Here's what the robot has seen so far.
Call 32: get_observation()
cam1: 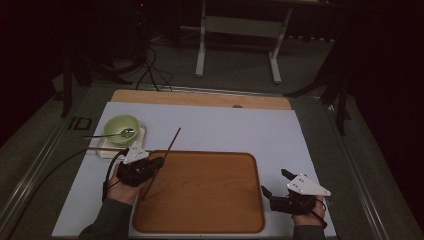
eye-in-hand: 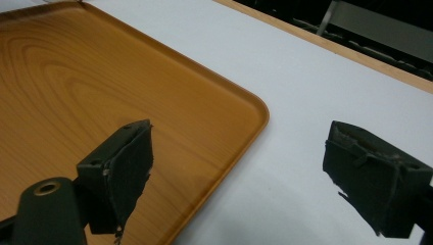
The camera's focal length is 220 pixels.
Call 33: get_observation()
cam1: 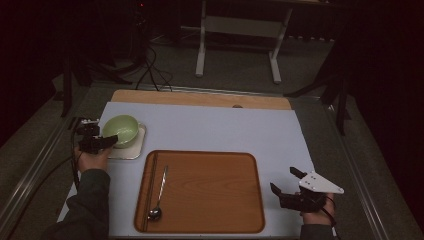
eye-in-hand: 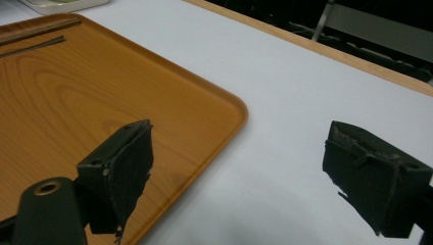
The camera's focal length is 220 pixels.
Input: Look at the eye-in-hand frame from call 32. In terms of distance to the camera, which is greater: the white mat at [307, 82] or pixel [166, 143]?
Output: That's the white mat at [307, 82].
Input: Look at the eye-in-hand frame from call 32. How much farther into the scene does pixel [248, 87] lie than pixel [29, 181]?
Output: Just about 121 mm.
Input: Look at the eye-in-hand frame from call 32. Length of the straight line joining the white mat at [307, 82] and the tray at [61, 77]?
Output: Around 313 mm, point to point.
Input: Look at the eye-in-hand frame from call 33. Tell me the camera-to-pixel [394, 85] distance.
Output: The camera is 361 mm from pixel [394, 85].
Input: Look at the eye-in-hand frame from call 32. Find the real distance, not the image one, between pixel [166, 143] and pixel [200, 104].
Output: It comes to 65 mm.
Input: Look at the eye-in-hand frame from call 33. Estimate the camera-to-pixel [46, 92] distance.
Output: Somewhere near 254 mm.
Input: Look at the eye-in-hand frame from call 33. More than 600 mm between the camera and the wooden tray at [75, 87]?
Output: No
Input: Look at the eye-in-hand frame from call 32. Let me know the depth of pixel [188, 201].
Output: It's roughly 177 mm from the lens.
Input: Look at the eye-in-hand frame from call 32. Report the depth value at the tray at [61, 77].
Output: Estimated at 250 mm.
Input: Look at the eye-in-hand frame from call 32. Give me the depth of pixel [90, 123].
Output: Close to 214 mm.
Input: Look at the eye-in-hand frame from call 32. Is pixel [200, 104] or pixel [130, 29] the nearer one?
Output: Should be pixel [200, 104].
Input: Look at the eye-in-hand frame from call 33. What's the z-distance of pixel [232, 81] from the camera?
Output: Looks like 316 mm.
